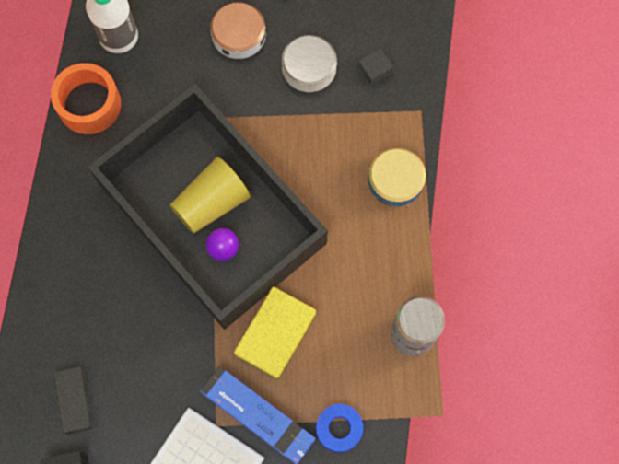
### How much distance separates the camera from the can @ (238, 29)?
1.6 m.

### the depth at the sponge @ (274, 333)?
1.5 m.

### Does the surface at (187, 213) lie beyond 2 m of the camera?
Nope.

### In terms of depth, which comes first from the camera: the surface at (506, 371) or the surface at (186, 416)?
The surface at (186, 416).

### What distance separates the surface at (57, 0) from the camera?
2.5 m.

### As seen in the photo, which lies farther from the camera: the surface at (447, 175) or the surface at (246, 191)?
The surface at (447, 175).

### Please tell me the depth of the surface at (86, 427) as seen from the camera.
1.5 m.

